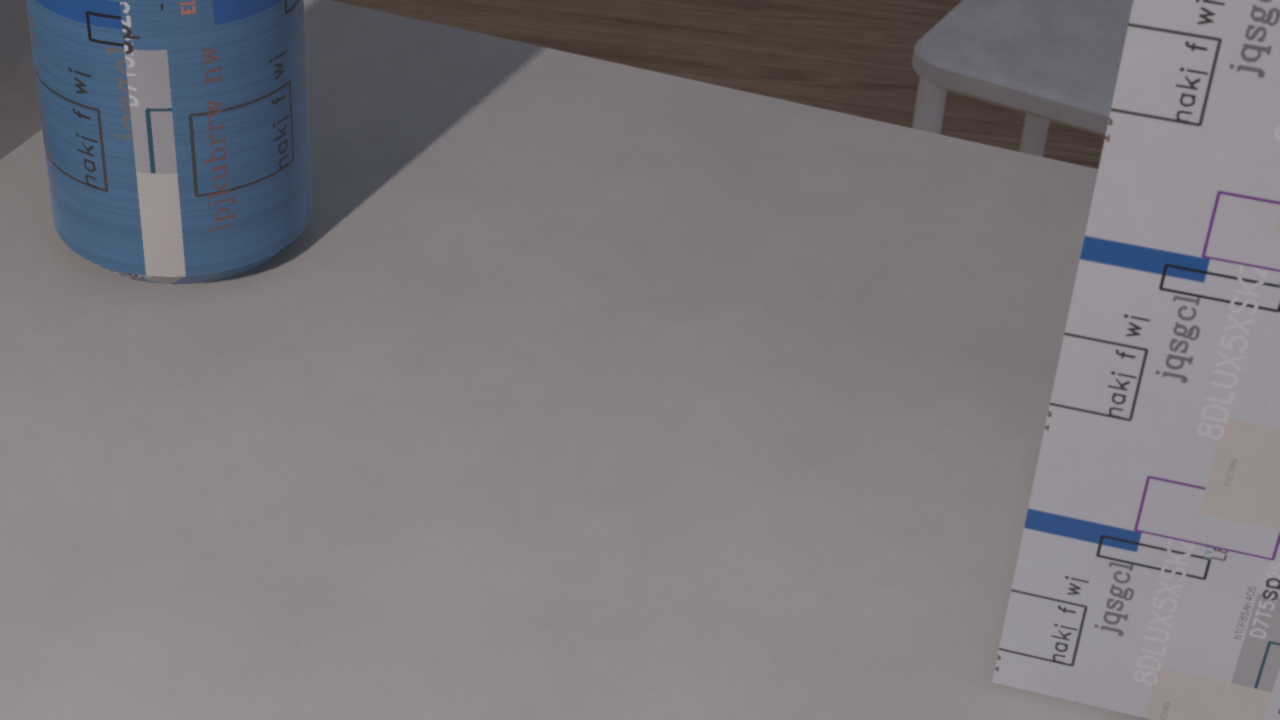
Tell me how far into the scene the spot at pixel <1185, 619> sits, measured from the camera.
A) 20.4 cm B) 74.4 cm C) 10.7 cm D) 39.0 cm

D

Tell me how far into the scene the spot at pixel <537, 104> sits, measured from the camera.
A) 36.6 cm B) 60.4 cm C) 22.2 cm D) 99.5 cm

B

Tell me how far into the scene the spot at pixel <1210, 234> sits, measured from the camera.
A) 11.7 cm B) 34.5 cm C) 20.1 cm

B

